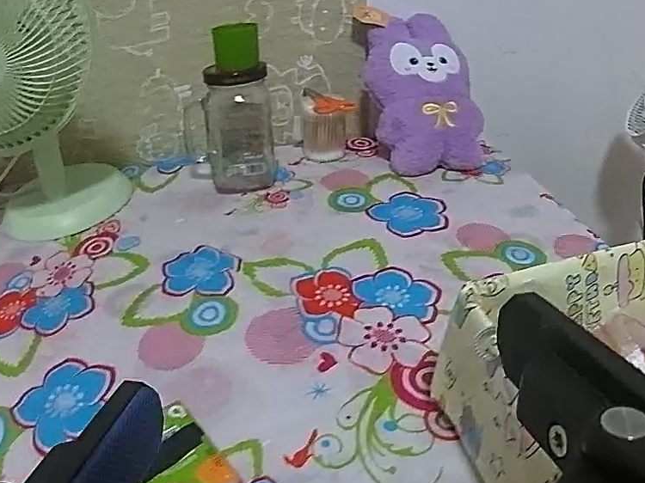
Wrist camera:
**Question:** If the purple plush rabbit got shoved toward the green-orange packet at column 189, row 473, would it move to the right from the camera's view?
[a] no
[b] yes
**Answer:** [a] no

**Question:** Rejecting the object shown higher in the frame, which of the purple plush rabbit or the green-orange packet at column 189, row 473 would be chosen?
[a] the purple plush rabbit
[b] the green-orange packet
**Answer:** [b] the green-orange packet

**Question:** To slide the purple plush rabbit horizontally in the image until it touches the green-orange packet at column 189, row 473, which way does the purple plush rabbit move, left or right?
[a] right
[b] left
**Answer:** [b] left

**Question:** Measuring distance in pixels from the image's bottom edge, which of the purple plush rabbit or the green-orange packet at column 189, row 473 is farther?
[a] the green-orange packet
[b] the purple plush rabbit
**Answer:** [b] the purple plush rabbit

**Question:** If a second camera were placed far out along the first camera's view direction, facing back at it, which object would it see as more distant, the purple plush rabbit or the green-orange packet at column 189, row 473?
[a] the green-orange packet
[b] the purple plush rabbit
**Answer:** [a] the green-orange packet

